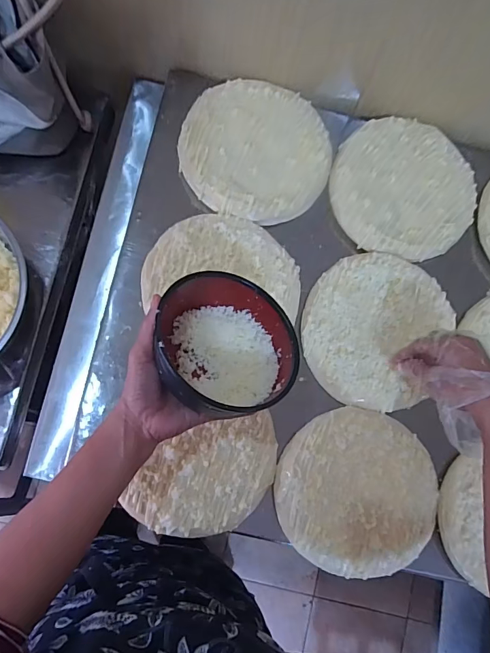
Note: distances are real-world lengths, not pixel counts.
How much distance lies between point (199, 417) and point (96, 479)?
0.380ft

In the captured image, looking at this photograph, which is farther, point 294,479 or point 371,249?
point 371,249

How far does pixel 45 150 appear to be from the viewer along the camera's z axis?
2.108 feet

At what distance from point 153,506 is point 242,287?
0.871ft

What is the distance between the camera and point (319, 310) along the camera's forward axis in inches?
21.95

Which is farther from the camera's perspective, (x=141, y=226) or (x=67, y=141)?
(x=67, y=141)

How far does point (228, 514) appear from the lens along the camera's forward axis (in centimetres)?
44.7

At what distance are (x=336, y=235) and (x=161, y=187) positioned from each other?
25.0 centimetres

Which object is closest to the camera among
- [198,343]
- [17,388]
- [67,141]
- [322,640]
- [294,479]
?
[198,343]

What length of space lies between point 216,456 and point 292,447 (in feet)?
0.315

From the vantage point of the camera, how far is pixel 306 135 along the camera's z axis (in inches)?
24.50

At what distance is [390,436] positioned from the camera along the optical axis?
0.510 meters

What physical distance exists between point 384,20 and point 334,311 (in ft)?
1.087

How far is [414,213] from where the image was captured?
620 mm

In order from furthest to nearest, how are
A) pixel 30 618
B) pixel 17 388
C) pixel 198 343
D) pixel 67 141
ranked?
pixel 67 141 → pixel 17 388 → pixel 198 343 → pixel 30 618

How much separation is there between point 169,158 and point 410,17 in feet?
1.032

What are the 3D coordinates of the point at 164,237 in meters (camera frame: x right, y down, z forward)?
(-0.108, -0.106, 0.548)

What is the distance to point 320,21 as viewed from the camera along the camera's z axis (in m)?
0.575

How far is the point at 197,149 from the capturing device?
58.6 centimetres

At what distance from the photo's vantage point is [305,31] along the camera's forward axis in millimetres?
585

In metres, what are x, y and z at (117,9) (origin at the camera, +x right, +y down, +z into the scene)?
(-0.171, -0.393, 0.602)

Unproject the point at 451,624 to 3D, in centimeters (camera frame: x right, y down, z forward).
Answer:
(36.4, 53.1, 66.2)

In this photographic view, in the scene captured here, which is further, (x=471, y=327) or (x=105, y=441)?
(x=471, y=327)
